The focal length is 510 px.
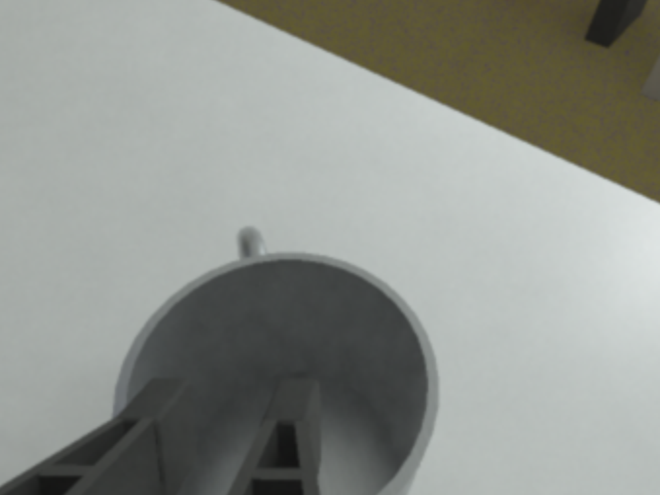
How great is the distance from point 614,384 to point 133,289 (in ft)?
0.751

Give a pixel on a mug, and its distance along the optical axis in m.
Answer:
(296, 338), 0.199 m

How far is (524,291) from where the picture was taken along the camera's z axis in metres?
0.254

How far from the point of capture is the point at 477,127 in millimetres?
348

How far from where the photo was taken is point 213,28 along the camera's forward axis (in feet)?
1.420

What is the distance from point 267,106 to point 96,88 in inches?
4.75

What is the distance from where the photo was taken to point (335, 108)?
0.359m

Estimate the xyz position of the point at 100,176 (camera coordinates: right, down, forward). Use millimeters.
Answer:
(-133, -42, 308)

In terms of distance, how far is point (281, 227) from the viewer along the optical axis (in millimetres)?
282

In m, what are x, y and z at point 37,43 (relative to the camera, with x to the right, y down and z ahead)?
(-0.223, -0.157, 0.407)

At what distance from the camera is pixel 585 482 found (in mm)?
193

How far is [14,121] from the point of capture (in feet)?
1.118

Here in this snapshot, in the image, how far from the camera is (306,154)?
1.064 feet

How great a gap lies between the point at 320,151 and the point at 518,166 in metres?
0.129
